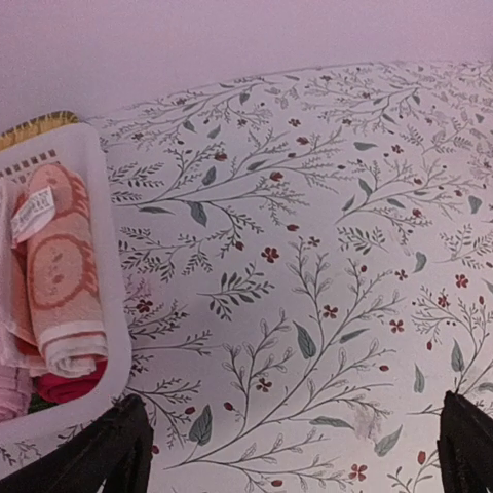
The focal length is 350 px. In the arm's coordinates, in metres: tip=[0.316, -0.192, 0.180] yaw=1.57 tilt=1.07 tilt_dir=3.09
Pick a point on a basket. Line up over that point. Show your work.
Basket: at (72, 144)
Going straight down, the gripper lands at: (274, 444)
Gap right in the picture ≈ -0.202 m
Gap up in the picture ≈ 0.221 m
Picture right, in the arm's axes = (cos(yaw), sin(yaw)) = (cos(1.57), sin(1.57)) = (0.001, 1.000)
Picture up, in the arm's axes = (-sin(yaw), cos(yaw)) = (-1.000, 0.001)
Move = gap right × picture right + gap up × picture up = -0.202 × (0.001, 1.000) + 0.221 × (-1.000, 0.001) = (-0.221, -0.202) m
Target = tip + move = (0.316, -0.192) + (-0.221, -0.202) = (0.095, -0.394) m
Length of the move = √((-0.221)² + (-0.202)²) = 0.299 m
Lined up before moving (within 0.02 m)? 0.299 ≥ 0.02, so no
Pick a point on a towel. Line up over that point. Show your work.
Towel: at (63, 281)
Going straight down, the gripper lands at: (274, 444)
Gap right in the picture ≈ -0.126 m
Gap up in the picture ≈ 0.066 m
Picture right, in the arm's axes = (cos(yaw), sin(yaw)) = (cos(1.57), sin(1.57)) = (0.001, 1.000)
Picture up, in the arm's axes = (-sin(yaw), cos(yaw)) = (-1.000, 0.001)
Move = gap right × picture right + gap up × picture up = -0.126 × (0.001, 1.000) + 0.066 × (-1.000, 0.001) = (-0.066, -0.126) m
Target = tip + move = (0.316, -0.192) + (-0.066, -0.126) = (0.250, -0.318) m
Length of the move = √((-0.066)² + (-0.126)²) = 0.142 m
Lined up before moving (within 0.02 m)? 0.142 ≥ 0.02, so no
